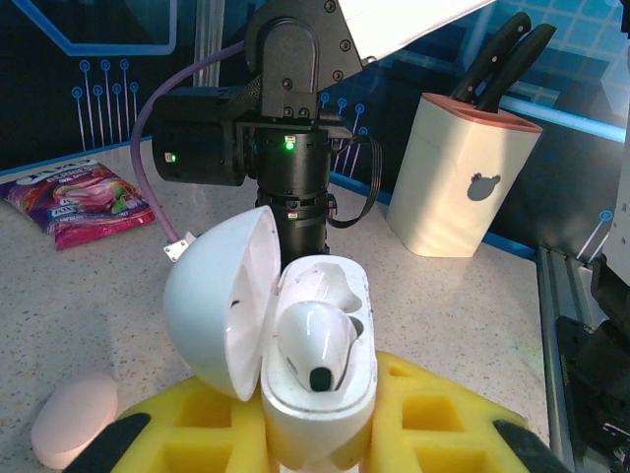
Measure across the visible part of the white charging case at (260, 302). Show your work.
Physical span ≈ 4.5 cm
Edge pixels: (197, 238), (371, 416)
Span in the image = √((371 - 197)² + (416 - 238)²) = 249 px
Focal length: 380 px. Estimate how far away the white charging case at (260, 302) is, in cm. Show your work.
Distance from the camera = focal length × physical span / span in the image = 380 × 4.5 / 249 = 6.9 cm
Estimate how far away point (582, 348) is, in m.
0.399
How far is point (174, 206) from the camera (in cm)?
53.3
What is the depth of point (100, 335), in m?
0.330
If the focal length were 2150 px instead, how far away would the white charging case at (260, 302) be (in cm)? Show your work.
Distance from the camera = focal length × physical span / span in the image = 2150 × 4.5 / 249 = 38.9 cm
